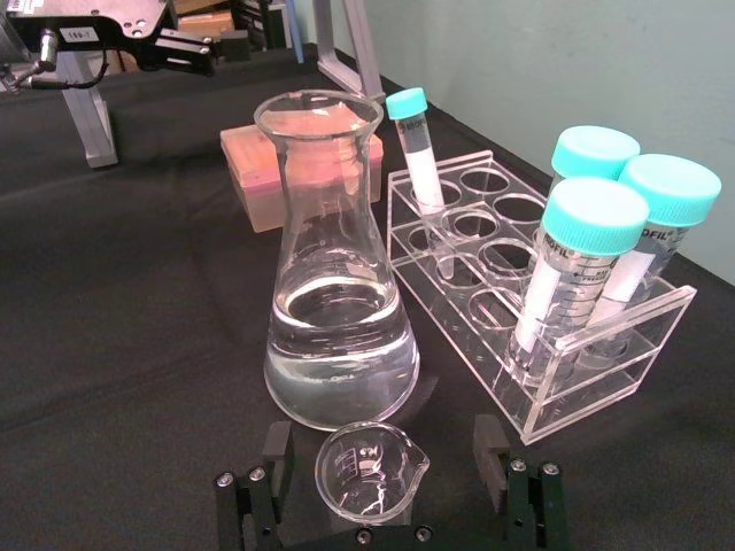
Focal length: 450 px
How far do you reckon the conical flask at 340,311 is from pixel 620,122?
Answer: 613 millimeters
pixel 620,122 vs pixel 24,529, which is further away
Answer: Pixel 620,122
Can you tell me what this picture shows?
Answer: A gripper is positioned around a small glass beaker on a black-covered table, with a flask of clear liquid, a clear rack of teal-capped tubes and a pinkish-orange box behind it.
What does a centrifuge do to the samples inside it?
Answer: Spins them fast to separate their parts.
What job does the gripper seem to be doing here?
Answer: It seems to be getting ready to grasp the small glass beaker, or has just let it go.
